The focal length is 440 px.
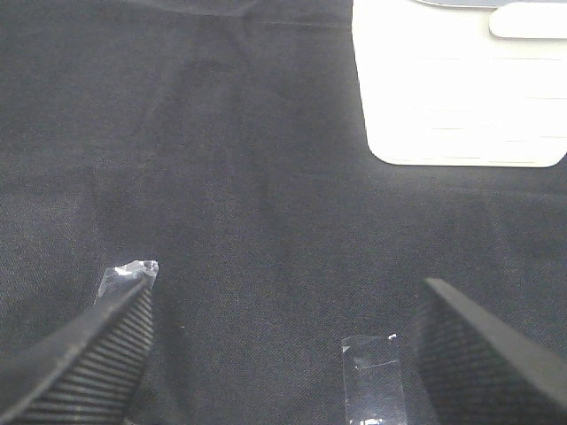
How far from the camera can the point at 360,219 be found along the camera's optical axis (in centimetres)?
44.4

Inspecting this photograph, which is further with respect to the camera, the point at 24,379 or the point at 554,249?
the point at 554,249

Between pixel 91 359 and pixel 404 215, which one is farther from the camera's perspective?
pixel 404 215

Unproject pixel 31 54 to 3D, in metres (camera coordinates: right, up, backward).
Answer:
(-0.335, 0.190, -0.596)

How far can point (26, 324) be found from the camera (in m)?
0.367

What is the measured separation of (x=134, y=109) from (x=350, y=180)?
0.894 ft

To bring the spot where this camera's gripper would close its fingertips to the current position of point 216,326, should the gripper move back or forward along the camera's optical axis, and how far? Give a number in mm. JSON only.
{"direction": "forward", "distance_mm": 251}

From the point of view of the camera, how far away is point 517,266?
1.360 ft

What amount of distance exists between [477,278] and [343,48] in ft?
1.215

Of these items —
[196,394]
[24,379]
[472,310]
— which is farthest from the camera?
[196,394]

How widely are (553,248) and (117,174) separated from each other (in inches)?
17.37

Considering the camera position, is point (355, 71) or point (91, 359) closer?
point (91, 359)

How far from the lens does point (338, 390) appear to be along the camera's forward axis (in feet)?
1.124

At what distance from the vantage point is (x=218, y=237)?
425 millimetres

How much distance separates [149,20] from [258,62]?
0.189 metres

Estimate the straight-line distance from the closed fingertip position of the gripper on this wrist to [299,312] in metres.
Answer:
0.269

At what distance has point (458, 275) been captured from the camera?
0.407 meters

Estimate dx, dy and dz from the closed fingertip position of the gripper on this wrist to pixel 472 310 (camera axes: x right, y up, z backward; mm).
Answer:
(41, 6, 22)

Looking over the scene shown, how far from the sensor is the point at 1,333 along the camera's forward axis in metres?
0.362

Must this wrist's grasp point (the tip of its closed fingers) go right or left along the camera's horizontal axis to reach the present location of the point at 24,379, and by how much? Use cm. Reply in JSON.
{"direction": "left", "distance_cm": 4.2}

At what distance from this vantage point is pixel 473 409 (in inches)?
3.54

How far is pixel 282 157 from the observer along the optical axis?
1.620ft

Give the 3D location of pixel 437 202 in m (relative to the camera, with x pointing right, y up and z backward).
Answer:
(0.158, -0.005, -0.459)

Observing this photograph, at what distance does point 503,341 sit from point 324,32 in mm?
625

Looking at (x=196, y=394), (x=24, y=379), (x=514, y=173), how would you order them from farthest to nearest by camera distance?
(x=514, y=173), (x=196, y=394), (x=24, y=379)

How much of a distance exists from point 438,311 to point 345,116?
45.2 cm

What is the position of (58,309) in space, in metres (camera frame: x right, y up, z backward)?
(-0.189, -0.094, -0.376)
